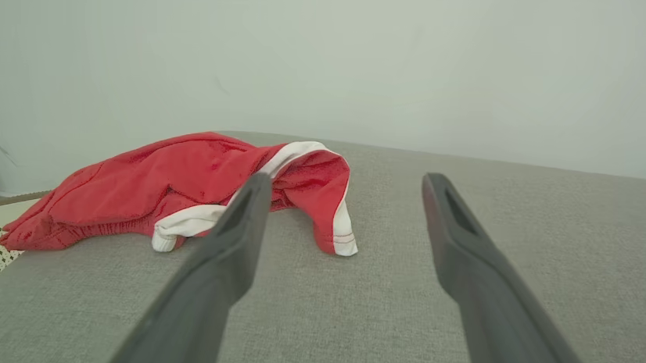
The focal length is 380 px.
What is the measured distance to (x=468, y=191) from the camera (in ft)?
1.263

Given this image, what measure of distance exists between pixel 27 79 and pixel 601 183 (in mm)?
888

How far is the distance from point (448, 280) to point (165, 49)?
2.065ft

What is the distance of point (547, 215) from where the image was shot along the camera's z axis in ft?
1.158

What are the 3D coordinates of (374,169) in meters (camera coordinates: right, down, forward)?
(0.057, -0.014, 0.422)

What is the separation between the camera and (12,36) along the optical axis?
624mm

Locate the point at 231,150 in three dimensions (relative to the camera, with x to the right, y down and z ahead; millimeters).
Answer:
(-81, -28, 339)

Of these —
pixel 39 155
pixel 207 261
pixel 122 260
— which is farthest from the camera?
pixel 39 155

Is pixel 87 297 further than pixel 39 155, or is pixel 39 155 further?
pixel 39 155

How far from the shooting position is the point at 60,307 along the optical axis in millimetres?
266

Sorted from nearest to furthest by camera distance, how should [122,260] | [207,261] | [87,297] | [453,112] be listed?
1. [207,261]
2. [87,297]
3. [122,260]
4. [453,112]

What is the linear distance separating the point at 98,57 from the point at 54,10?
91 mm

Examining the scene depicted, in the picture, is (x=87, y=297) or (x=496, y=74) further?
(x=496, y=74)

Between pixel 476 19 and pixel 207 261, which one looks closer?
pixel 207 261

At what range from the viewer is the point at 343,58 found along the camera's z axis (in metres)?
0.570

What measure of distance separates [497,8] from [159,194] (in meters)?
0.494

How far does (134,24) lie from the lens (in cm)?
58.9

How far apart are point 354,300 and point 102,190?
220 mm

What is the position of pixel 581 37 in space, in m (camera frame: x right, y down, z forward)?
(0.367, -0.205, 0.509)

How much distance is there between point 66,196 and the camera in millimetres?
309

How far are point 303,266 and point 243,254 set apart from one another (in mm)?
210

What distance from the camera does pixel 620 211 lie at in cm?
36.8

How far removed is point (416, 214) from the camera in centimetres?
34.6
